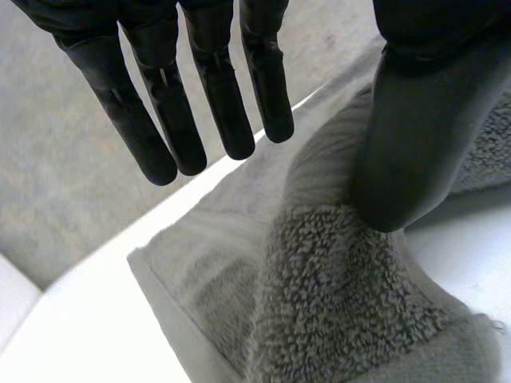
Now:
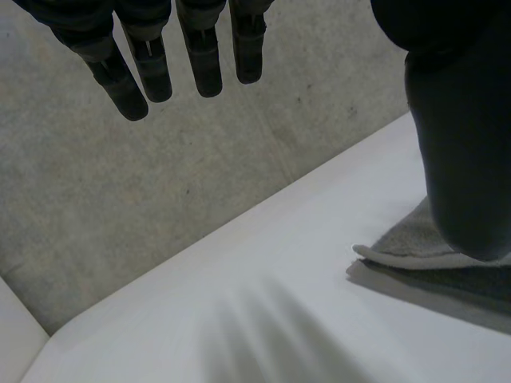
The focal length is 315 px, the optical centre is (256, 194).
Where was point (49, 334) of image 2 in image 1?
[41, 291]
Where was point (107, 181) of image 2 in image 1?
[79, 131]
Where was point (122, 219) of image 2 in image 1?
[101, 171]
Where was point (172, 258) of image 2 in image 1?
[157, 206]
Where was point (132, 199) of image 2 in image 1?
[108, 149]
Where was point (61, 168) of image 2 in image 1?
[28, 121]
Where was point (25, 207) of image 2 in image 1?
out of view
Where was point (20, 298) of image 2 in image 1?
[6, 257]
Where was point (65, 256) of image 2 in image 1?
[46, 213]
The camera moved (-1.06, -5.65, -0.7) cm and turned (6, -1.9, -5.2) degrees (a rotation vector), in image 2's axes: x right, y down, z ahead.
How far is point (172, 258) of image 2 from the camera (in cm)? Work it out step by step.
Same point in image 1: (157, 206)
Lens distortion: small
Without the rotation = (157, 206) rotated by (-6, 1.9, 5.2) degrees = (165, 230)
Shift in y = 230 - 258 = -28 px
Pixels from centre = 230 - 194 = 36 px
Depth = (focal length * move down - pixels from centre * move ahead) / shift = (315 * (-5.65) - 36 * (-0.7)) / (-28) = (-1779.75 - (-25.2)) / (-28) = -1754.55 / (-28) = 62.7 cm
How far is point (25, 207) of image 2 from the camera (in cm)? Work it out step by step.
Same point in image 1: out of view, so can't triangulate
Estimated depth: about 55.5 cm
